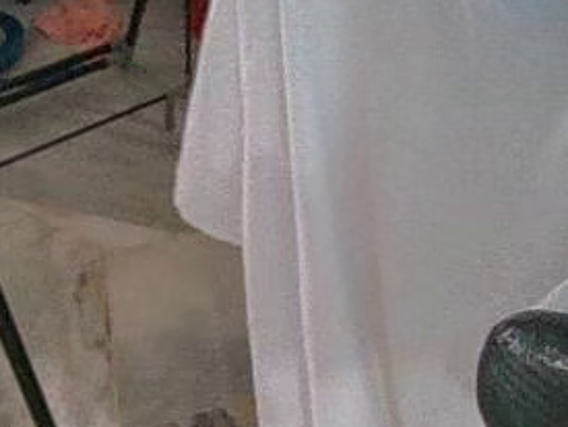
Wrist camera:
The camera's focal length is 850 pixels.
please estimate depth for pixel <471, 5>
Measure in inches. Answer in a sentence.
Looking through the camera, pixel <471, 5> is about 12 in away.
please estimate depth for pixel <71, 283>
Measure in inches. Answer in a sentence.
Looking through the camera, pixel <71, 283> is about 41 in away.
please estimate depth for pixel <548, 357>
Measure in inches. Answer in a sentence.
Looking through the camera, pixel <548, 357> is about 4 in away.
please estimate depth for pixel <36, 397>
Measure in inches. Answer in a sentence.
Looking through the camera, pixel <36, 397> is about 27 in away.
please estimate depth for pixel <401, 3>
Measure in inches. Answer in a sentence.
Looking through the camera, pixel <401, 3> is about 13 in away.
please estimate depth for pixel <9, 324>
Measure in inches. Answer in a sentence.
Looking through the camera, pixel <9, 324> is about 26 in away.
